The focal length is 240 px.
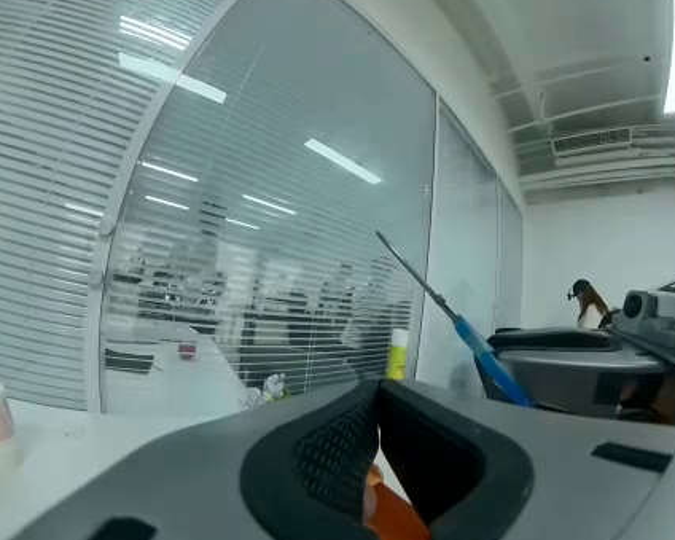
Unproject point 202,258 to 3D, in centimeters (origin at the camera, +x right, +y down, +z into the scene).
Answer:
(-30.4, -2.4, 51.7)

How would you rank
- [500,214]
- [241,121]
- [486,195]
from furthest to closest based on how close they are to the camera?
[500,214] → [486,195] → [241,121]

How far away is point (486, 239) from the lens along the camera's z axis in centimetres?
151.9

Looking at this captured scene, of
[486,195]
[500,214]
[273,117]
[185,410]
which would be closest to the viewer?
[185,410]

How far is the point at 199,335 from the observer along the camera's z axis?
50.9 centimetres

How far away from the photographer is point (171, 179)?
18.40 inches

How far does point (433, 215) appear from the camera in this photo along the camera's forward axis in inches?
42.11

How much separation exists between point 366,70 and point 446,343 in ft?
4.42

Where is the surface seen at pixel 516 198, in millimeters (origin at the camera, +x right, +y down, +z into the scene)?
(1983, -816, 2187)

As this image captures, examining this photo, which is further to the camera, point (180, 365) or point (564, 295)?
point (564, 295)

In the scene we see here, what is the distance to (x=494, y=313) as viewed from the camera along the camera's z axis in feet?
5.34

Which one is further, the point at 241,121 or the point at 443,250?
the point at 443,250

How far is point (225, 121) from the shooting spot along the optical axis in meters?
0.53

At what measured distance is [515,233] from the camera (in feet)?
6.85

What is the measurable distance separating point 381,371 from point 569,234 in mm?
2912

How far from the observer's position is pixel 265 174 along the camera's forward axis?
602 millimetres

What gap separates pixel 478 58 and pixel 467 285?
2.31 m

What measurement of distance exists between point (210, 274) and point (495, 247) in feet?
6.30

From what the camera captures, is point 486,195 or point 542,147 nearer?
point 486,195

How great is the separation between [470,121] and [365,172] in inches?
50.47

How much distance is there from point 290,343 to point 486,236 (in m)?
1.55

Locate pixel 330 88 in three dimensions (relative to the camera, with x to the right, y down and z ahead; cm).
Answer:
(-4.0, -62.4, 71.5)

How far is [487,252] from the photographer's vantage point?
1.54 m
